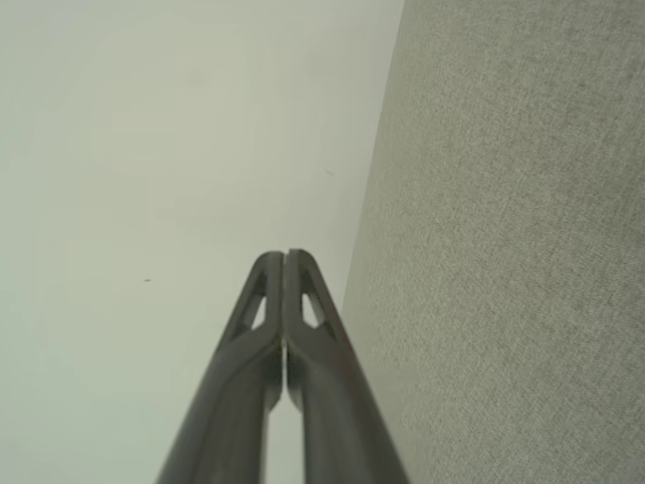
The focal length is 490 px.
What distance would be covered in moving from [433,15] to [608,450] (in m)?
0.281

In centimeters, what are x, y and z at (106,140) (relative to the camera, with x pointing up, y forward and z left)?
(10.7, 51.0, 22.9)

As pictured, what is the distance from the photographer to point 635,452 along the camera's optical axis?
153 mm

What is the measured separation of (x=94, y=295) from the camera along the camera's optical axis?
57.0 cm

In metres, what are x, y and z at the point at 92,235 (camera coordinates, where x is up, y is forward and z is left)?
(0.008, 0.544, 0.261)

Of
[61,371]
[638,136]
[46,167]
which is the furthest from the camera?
[61,371]

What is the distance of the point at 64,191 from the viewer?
1.709 ft

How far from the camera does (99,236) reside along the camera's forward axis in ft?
1.793

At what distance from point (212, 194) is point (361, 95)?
0.206m

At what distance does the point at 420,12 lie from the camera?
0.358 meters

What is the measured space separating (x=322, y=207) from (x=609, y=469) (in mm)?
456

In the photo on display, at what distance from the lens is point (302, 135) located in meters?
0.557

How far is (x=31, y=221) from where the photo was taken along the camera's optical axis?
20.69 inches

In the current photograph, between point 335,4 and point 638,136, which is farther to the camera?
point 335,4

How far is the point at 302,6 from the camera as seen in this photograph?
1.712 ft

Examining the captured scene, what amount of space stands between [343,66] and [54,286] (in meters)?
0.418

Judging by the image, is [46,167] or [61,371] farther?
[61,371]

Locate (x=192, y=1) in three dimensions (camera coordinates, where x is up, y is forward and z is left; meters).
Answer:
(0.241, 0.490, 0.130)

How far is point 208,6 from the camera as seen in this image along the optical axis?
0.496 m

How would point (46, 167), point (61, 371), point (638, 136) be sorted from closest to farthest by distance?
point (638, 136)
point (46, 167)
point (61, 371)

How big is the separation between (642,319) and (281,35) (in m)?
0.464

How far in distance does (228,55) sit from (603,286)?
1.467 feet
